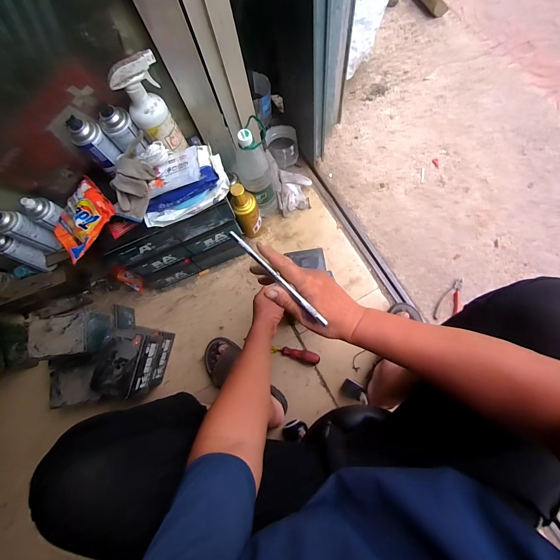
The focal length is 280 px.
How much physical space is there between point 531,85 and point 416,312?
3.384ft

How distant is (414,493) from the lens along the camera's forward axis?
26.8 centimetres

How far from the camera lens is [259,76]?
770 mm

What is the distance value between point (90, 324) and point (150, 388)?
0.720ft

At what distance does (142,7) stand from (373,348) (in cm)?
60.9

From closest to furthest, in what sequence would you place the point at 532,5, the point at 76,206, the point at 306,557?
1. the point at 306,557
2. the point at 76,206
3. the point at 532,5

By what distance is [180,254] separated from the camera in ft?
2.536

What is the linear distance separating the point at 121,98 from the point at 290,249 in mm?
548

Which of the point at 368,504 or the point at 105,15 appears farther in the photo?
the point at 105,15

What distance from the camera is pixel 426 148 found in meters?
1.005

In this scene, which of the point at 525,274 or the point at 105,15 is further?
the point at 525,274

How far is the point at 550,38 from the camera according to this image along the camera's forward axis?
114.3cm

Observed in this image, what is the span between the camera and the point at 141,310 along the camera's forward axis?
886 mm

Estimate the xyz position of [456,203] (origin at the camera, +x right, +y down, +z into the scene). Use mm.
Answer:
(582, -252, 934)

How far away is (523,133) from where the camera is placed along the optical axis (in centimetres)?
99.0

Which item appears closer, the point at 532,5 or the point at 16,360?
the point at 16,360

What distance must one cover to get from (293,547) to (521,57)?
1727 mm

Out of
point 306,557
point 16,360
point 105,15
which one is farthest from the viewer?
point 16,360

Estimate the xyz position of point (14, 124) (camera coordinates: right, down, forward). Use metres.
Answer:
(-0.528, -0.309, 0.564)

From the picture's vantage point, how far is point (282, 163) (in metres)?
0.918

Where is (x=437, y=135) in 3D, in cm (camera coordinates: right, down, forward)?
(56.8, -52.3, 102.4)

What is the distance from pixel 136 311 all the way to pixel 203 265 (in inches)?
10.16

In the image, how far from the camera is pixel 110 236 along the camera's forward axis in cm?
62.6
